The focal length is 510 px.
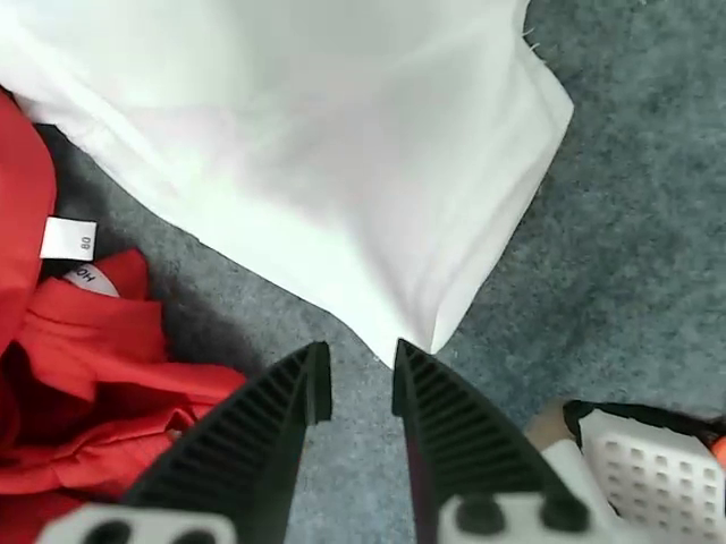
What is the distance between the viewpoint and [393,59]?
174mm

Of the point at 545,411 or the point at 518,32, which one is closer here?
the point at 518,32

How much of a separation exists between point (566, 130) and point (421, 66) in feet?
0.18

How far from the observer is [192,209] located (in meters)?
0.20

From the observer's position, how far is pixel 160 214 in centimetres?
19.8

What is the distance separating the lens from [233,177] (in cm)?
19.2

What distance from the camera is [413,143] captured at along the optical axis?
0.18 metres

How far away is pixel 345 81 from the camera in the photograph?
0.18m

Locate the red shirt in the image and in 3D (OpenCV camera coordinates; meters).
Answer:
(103,374), at (-0.089, 0.036, 0.179)

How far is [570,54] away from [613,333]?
0.11m

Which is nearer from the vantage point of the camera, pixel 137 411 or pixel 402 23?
pixel 402 23

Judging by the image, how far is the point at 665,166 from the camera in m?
0.18

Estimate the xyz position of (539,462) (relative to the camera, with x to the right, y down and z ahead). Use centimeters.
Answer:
(2.9, 3.0, 8.2)

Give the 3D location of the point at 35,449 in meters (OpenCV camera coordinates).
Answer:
(-0.117, 0.064, 0.184)

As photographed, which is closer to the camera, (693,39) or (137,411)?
(693,39)

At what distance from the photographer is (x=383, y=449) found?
0.23 meters

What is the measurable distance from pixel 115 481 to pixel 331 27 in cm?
18.8
